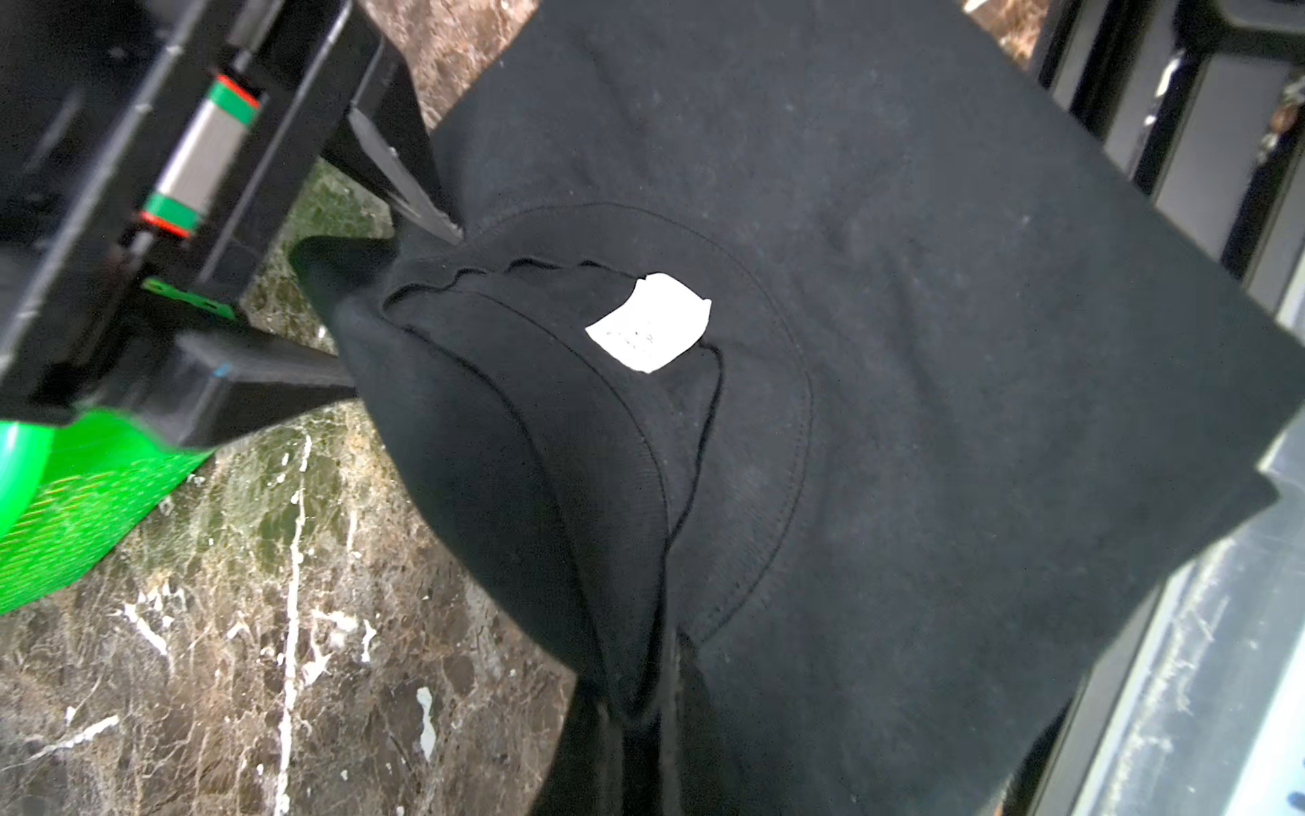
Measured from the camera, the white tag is 0.16 metres away.
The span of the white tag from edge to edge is 0.03 metres.
